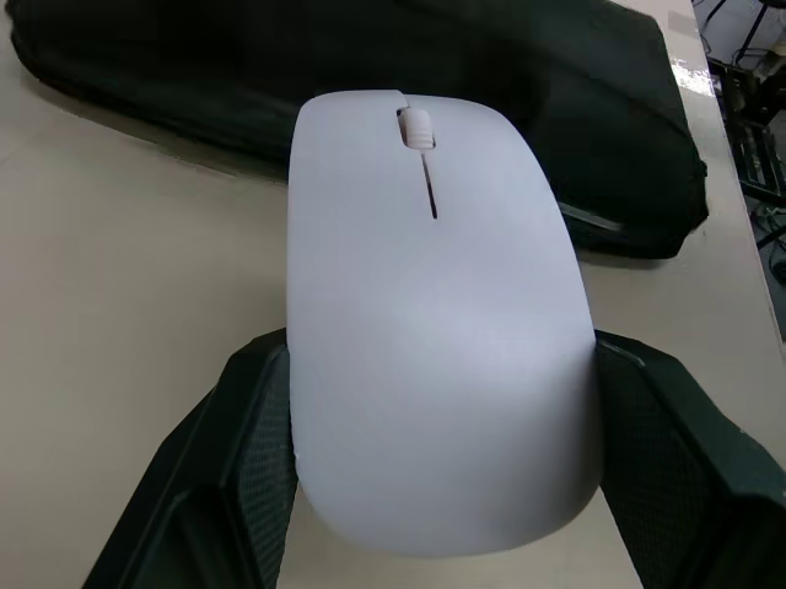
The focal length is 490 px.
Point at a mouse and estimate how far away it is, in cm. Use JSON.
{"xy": [440, 336], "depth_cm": 8.3}
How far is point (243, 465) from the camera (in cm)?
6.2
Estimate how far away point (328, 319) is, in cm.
8.3
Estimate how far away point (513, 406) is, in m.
0.08
